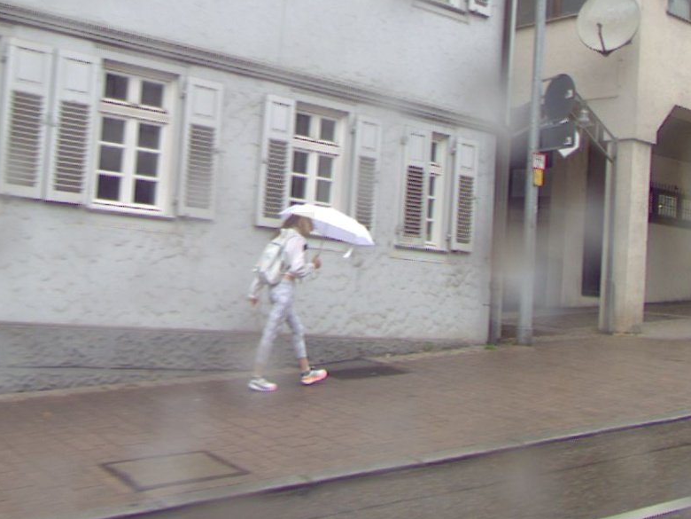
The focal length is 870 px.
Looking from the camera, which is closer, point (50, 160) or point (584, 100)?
point (50, 160)

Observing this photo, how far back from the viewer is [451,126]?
11443 millimetres

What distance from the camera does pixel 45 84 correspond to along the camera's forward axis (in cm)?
759

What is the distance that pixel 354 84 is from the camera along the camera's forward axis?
33.6ft

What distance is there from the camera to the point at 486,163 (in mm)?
11935

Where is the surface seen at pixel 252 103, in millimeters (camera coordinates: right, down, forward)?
(-993, -1603, 9280)

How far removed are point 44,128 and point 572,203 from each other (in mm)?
13197

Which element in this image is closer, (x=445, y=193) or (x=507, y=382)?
(x=507, y=382)

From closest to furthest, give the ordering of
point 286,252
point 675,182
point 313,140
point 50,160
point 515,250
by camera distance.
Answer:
1. point 50,160
2. point 286,252
3. point 313,140
4. point 515,250
5. point 675,182

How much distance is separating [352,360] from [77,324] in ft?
10.9

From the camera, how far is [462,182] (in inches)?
456

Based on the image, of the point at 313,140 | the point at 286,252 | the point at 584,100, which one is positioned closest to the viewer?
the point at 286,252

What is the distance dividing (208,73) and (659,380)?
215 inches

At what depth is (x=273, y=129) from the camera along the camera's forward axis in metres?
9.42

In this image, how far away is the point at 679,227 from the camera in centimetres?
2154

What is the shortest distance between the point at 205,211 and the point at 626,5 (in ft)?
26.7

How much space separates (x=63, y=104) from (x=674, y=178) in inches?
661

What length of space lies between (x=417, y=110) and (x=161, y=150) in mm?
3655

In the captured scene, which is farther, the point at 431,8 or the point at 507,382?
the point at 431,8

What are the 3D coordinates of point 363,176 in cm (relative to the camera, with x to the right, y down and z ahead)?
(18, -92, 1039)

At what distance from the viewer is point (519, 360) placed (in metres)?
10.3

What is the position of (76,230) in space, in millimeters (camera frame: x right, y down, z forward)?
(-2527, -257, 7927)

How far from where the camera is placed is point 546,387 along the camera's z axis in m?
9.01
